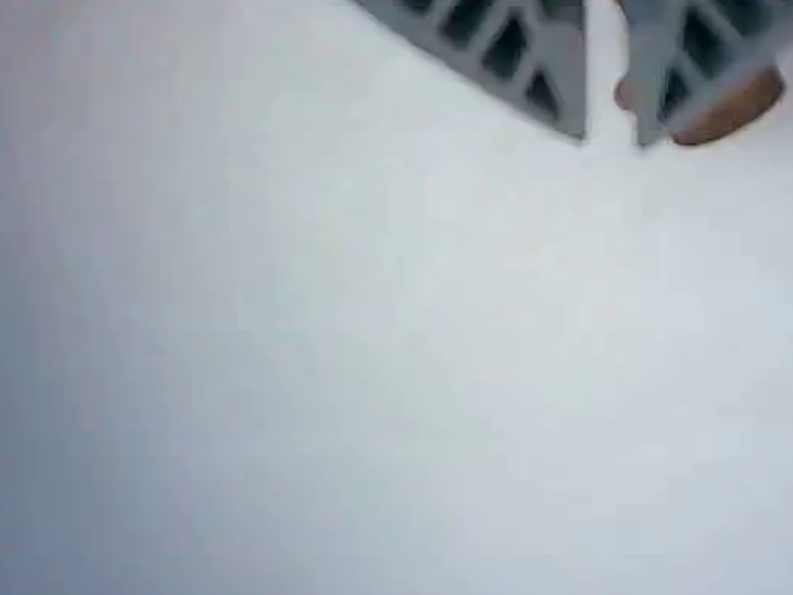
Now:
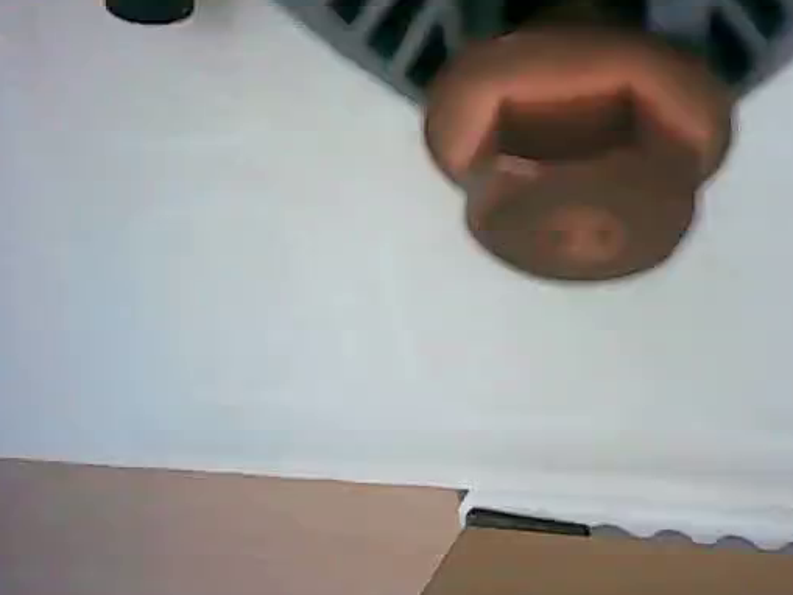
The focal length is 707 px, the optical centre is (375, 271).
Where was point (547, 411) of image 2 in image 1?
out of view
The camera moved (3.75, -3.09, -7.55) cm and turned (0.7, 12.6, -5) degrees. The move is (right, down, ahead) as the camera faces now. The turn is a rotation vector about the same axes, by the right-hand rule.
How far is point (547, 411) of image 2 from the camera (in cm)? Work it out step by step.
Match in image 1: out of view, so can't triangulate
Estimated depth: about 29.6 cm
